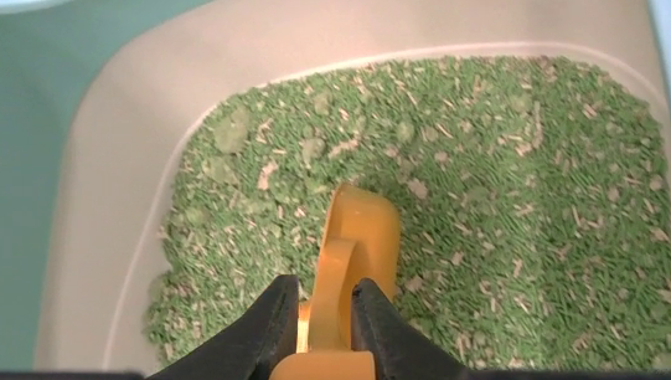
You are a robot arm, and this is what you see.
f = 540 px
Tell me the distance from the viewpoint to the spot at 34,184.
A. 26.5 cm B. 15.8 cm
A.
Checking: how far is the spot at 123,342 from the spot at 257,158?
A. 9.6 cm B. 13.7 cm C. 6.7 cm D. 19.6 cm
B.
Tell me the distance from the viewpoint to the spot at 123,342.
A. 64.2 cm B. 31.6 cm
B.
